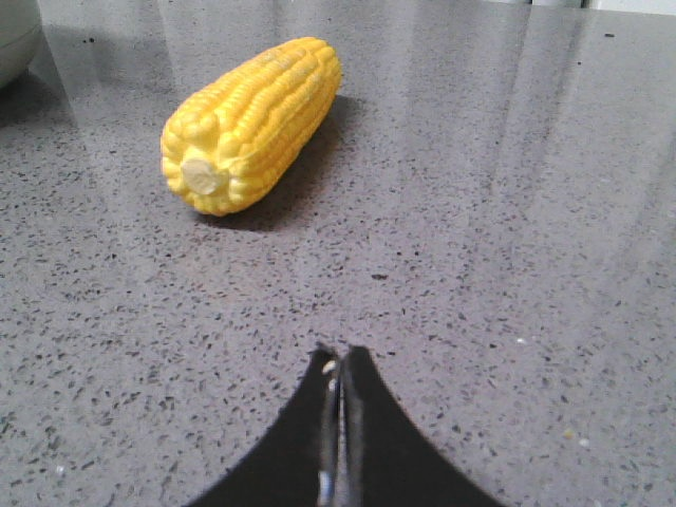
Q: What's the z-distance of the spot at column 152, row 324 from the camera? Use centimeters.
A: 18.1 cm.
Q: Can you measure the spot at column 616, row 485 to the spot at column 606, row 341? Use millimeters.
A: 55 mm.
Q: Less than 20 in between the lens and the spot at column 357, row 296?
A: Yes.
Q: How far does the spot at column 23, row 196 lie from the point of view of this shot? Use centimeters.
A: 24.1 cm.
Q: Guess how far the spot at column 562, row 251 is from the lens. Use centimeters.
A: 22.2 cm.
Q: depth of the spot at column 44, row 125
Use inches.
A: 11.8 in.
